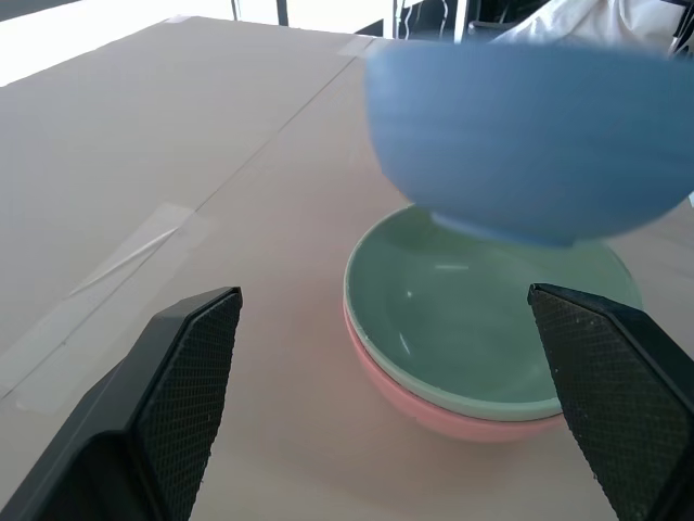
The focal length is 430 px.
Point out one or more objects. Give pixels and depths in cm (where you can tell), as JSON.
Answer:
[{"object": "green bowl", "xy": [476, 326], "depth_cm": 25.1}, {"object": "pink bowl", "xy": [455, 418], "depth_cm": 17.2}, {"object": "blue bowl", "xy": [522, 136]}]

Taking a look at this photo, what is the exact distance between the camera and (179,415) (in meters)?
0.067

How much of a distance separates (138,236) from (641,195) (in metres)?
0.334

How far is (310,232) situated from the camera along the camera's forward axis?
33.6 centimetres

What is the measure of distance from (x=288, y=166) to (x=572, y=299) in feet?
1.160

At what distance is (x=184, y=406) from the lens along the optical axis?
69mm

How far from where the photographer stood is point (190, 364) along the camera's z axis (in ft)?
0.236

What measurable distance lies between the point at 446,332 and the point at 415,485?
8.4 cm

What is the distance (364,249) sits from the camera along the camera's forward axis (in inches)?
9.05

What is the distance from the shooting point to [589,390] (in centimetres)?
7.7

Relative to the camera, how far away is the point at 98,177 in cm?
40.7

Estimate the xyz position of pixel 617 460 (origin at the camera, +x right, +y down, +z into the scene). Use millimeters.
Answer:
(45, 33, 70)

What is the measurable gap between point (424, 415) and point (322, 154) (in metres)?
0.300

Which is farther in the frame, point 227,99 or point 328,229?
point 227,99

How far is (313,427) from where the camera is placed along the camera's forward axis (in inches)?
8.81

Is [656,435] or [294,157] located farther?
[294,157]

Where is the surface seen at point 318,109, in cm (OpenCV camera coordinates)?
(-3.3, -18.0, 50.0)

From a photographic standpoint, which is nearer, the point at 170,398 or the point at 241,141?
the point at 170,398
